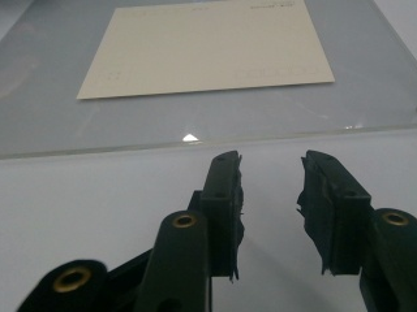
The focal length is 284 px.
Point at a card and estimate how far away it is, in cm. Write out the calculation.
Location: (206, 49)
Edges: (95, 54), (317, 38)
Size in the image = √((317 − 95)² + (54 − 38)²) = 223 px
Physical size ≈ 18.9 cm
Distance = focal length × physical size / size in the image = 284 × 18.9 / 223 = 24.1 cm
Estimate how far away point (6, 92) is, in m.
0.212
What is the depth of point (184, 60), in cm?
22.8
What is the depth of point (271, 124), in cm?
18.5
